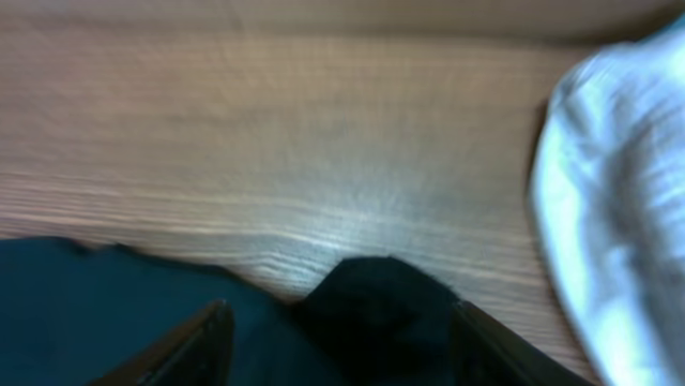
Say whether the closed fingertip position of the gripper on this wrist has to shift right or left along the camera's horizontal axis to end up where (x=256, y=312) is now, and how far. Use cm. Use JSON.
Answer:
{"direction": "left", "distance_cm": 4.6}

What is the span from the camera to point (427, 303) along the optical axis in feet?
0.617

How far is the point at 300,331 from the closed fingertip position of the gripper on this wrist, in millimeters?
107

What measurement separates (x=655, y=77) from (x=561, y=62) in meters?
0.092

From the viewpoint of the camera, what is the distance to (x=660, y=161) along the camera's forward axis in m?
0.145

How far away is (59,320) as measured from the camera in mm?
211

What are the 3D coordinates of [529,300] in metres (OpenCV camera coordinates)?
(0.110, 0.063, 0.200)

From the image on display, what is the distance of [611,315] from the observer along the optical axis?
16.7cm

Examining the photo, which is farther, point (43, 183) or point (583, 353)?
point (43, 183)

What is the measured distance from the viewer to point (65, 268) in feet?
0.714

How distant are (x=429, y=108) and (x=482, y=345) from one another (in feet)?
0.613

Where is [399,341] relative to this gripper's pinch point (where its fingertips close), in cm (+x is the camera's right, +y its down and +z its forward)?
(3.2, 4.4, 8.9)

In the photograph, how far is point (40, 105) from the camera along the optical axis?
0.837 feet

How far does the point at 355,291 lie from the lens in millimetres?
195

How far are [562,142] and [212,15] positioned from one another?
0.248m

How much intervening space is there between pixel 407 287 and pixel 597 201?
0.368 ft

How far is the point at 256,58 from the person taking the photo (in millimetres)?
254

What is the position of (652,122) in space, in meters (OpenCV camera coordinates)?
(0.140, -0.031, 0.154)

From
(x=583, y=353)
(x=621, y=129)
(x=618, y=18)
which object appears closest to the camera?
(x=621, y=129)

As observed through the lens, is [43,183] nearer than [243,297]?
No

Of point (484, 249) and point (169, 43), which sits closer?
point (484, 249)

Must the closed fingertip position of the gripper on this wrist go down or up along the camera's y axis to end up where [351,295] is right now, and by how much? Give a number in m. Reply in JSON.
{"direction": "down", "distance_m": 0.023}

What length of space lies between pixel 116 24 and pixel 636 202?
14.01 inches

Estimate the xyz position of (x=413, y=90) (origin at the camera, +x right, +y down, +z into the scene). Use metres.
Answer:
(0.051, -0.070, 0.239)

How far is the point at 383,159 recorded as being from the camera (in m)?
0.228

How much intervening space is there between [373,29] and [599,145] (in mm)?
162

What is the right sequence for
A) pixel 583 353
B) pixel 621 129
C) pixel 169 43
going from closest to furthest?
pixel 621 129 → pixel 583 353 → pixel 169 43
